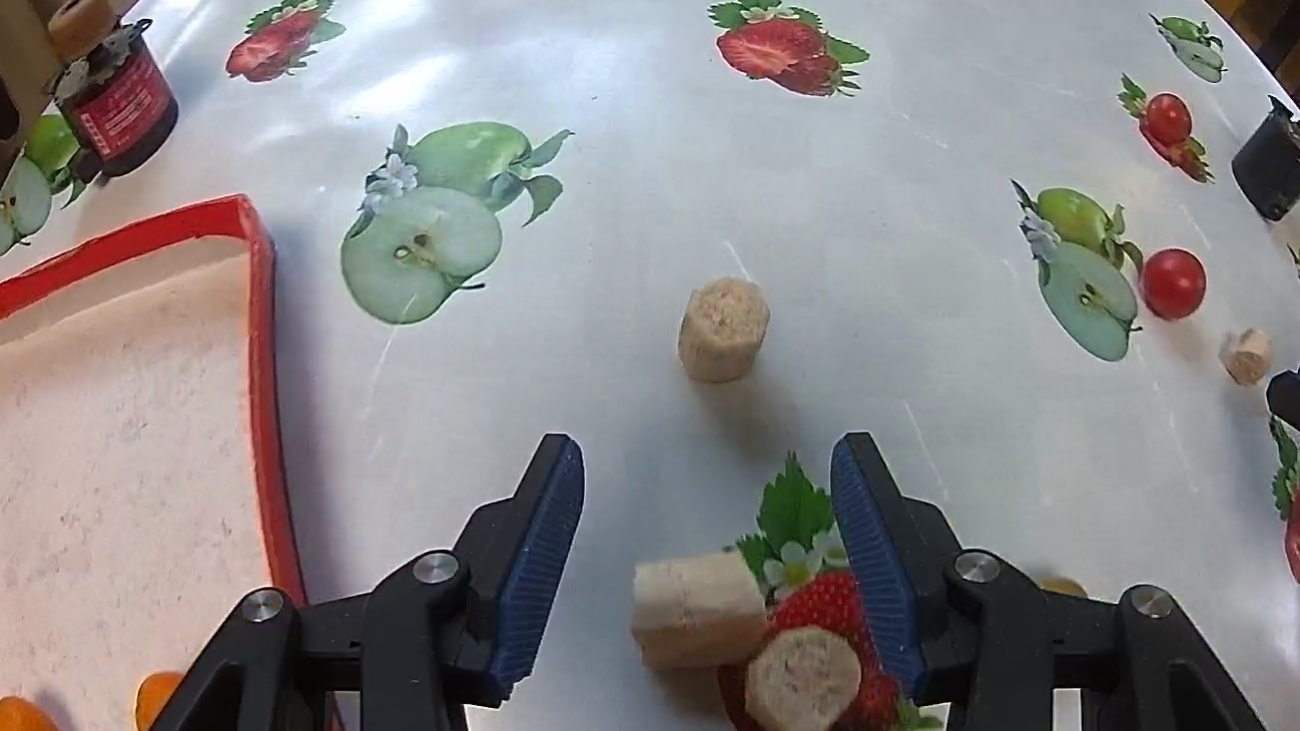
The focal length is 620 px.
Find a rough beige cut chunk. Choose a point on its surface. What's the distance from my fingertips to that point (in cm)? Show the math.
Where the fingertips would meet: pixel (704, 450), depth ≈ 13.1 cm
Rough beige cut chunk: pixel (722, 325), depth ≈ 16.8 cm
Ahead = object depth - fingertip depth = 16.8 - 13.1 = 3.7 cm
Right of the fingertips ≈ 0.5 cm
Down from the fingertips ≈ -2.5 cm
Distance = sqrt(ahead^2 + right^2 + down^2) = sqrt(3.7^2 + 0.5^2 + (-2.5)^2) = 4.5 cm
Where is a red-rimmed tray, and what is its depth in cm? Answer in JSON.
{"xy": [210, 231], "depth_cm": 17.0}
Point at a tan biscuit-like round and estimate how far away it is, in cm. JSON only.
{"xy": [805, 678], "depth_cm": 11.7}
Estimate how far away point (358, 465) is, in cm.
15.9
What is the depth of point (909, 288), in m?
0.216
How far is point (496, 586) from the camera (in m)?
0.074
